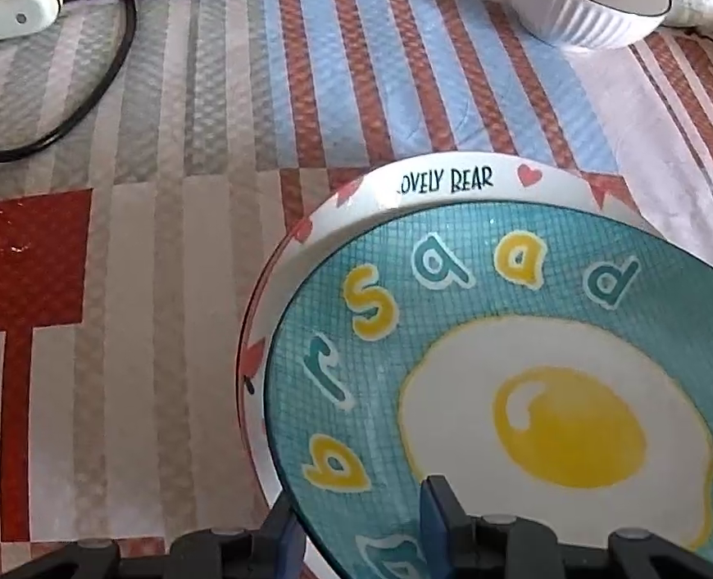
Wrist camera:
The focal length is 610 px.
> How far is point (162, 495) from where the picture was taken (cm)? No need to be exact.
21cm.
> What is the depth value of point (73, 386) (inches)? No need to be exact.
9in.
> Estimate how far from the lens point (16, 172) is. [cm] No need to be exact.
27cm.
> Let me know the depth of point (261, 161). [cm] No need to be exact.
28cm.
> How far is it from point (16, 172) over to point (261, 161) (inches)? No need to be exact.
5in.
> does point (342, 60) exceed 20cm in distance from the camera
Yes.
